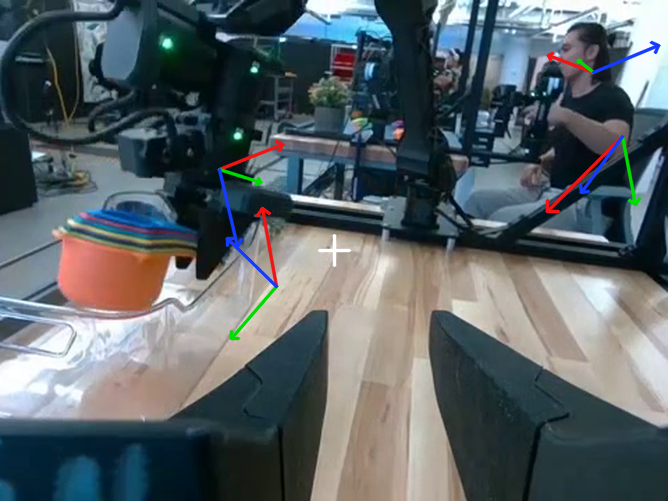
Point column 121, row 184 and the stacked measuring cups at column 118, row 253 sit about 374.7 centimeters from each other.
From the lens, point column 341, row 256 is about 66.4 centimeters away.
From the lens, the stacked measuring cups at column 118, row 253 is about 34.4 centimeters away.
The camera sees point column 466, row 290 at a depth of 58.8 centimeters.
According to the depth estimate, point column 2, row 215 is 293.6 centimeters from the camera.
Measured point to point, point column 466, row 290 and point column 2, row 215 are 331.2 centimeters apart.
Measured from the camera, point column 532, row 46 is 315.9 centimeters away.
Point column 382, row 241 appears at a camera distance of 73.8 centimeters.
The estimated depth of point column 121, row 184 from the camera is 370.5 centimeters.
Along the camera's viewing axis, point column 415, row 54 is 59.2 centimeters out.
